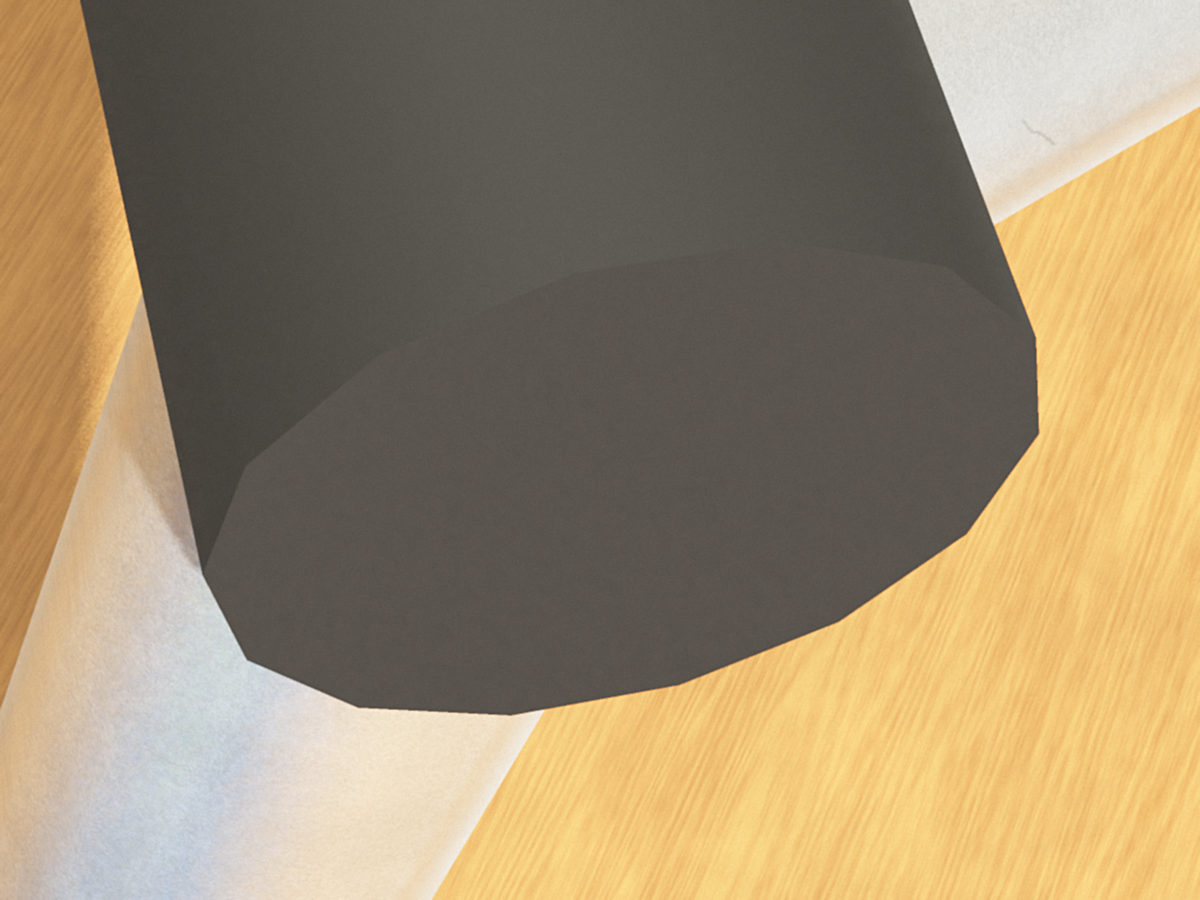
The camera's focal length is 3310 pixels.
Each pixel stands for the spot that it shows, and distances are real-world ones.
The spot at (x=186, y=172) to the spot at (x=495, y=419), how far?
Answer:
4.1cm.
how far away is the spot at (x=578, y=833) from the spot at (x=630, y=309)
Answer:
60.4cm.
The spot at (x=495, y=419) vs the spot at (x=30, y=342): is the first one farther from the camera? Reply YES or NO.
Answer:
NO.
